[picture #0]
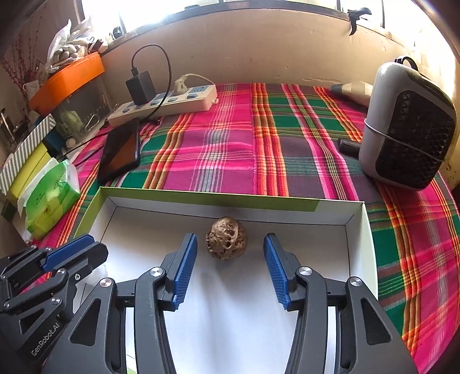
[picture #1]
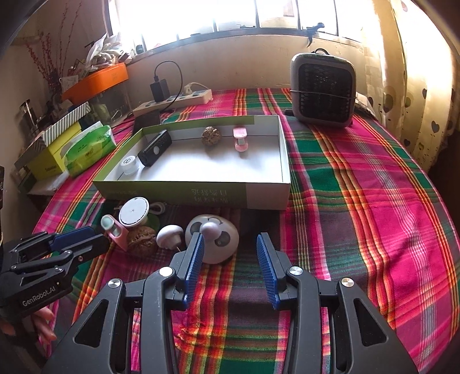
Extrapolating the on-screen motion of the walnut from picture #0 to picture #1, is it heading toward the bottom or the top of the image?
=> The top.
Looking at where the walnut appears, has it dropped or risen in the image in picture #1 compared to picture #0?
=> Risen.
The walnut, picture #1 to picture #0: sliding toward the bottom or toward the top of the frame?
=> Toward the bottom.
